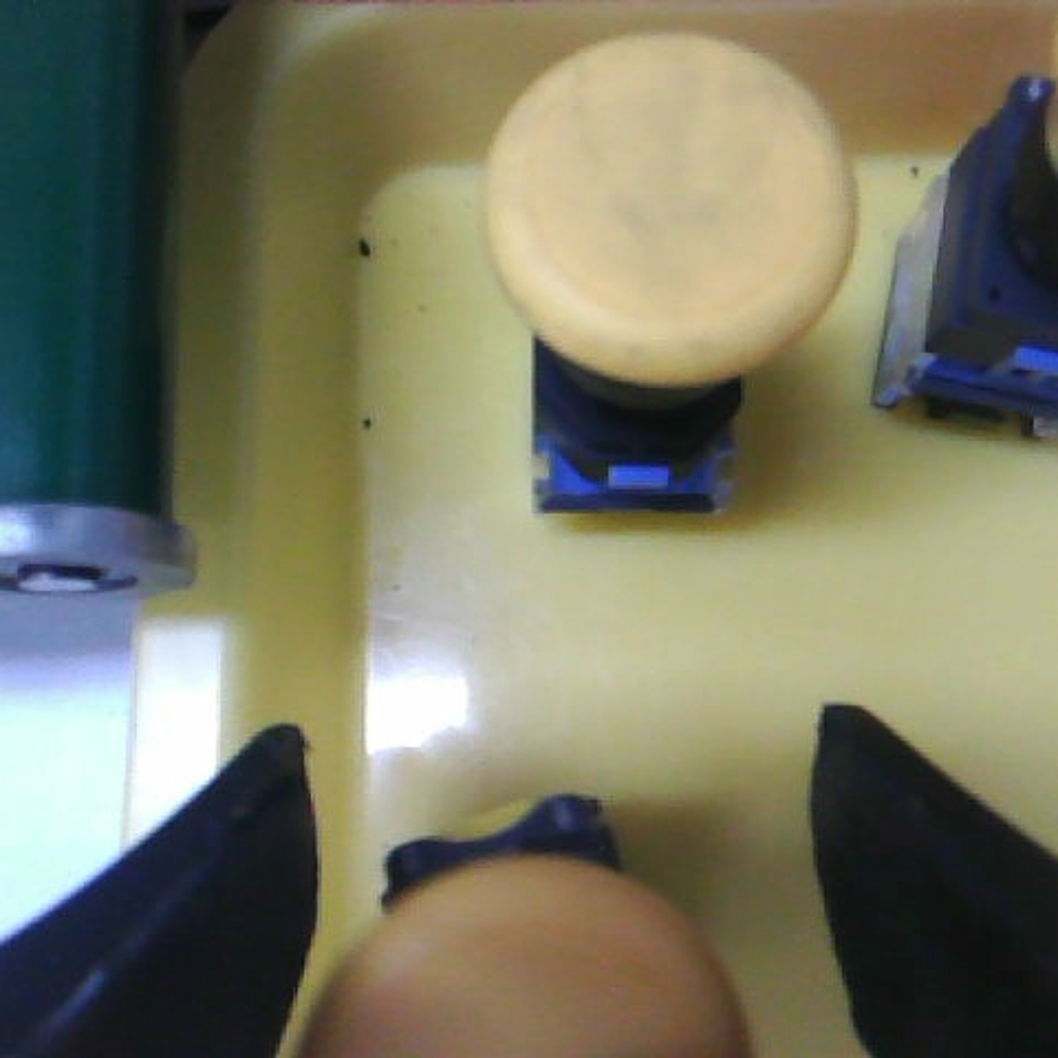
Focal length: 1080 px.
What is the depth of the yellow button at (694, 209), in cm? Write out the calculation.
Physical span ≈ 3.7 cm
Edge pixels: (488, 209), (854, 209)
Apparent span = 854 - 488 = 366 px
Distance from the camera = focal length * physical span / apparent span = 1080 * 3.7 / 366 = 10.9 cm
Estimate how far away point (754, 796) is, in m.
0.17
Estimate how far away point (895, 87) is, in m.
0.18
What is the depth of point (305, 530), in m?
0.16
